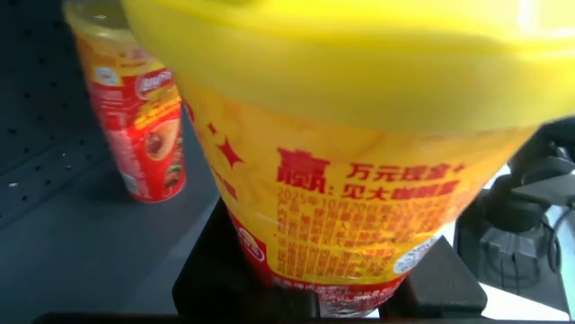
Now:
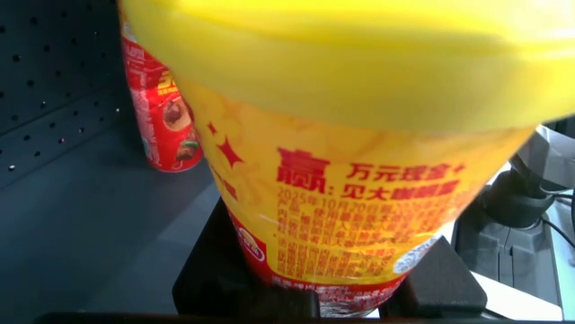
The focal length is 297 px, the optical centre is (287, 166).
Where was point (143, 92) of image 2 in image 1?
[123, 131]
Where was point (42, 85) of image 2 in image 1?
[25, 131]
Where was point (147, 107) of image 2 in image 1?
[130, 144]
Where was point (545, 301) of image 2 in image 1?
[550, 307]
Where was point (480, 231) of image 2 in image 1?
[480, 238]
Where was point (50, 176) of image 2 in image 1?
[39, 219]
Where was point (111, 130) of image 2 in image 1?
[100, 165]
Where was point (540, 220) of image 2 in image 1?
[540, 224]
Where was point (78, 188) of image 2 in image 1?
[68, 229]
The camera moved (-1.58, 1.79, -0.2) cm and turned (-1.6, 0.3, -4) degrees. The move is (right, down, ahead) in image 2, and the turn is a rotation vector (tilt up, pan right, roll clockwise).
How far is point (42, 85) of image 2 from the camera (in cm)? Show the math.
In image 1: (25, 131)
Lens distortion: too large to triangulate
Estimated depth ≈ 27.5 cm
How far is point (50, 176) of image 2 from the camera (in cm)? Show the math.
In image 1: (39, 219)
Lens distortion: small
Without the rotation = (39, 219) rotated by (1.6, -0.3, 4) degrees = (34, 193)
Disparity in y = 193 − 176 = 17 px
Pixels from centre = 193 − 166 = 27 px
Depth = (focal length × move down − pixels from centre × move ahead) ÷ disparity = (297 × 1.79 − 27 × (-0.2)) ÷ 17 = (531.63 − (-5.4)) ÷ 17 = 537.03 ÷ 17 = 31.6 cm
